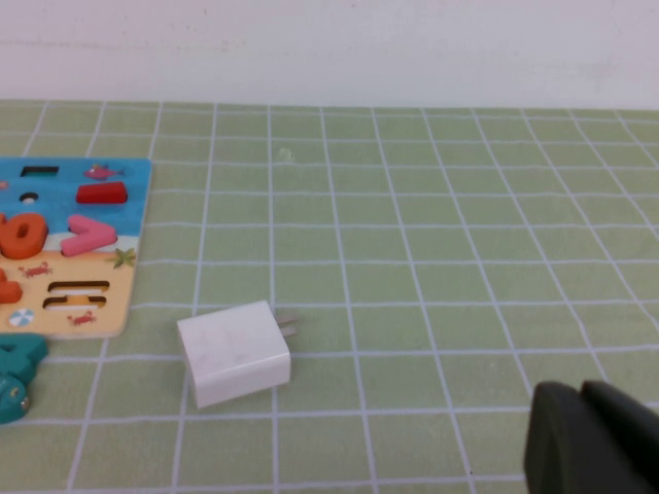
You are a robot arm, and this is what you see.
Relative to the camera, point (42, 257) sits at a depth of 41.0 cm.
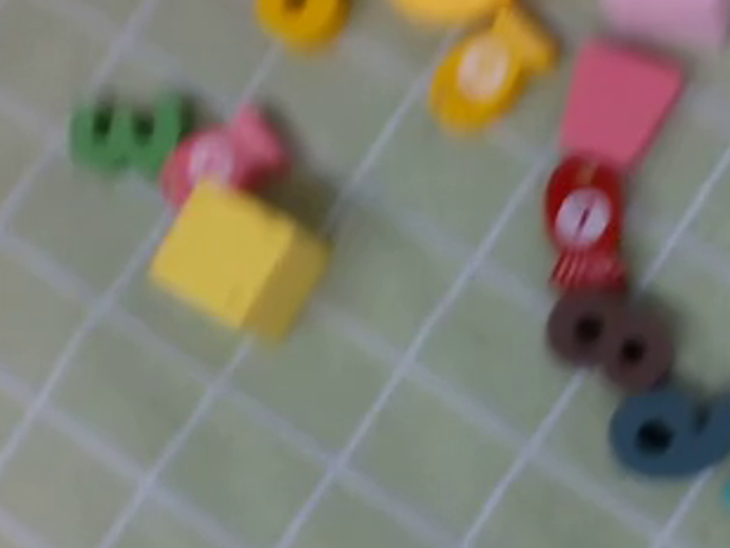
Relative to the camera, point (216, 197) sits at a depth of 45.4 cm.
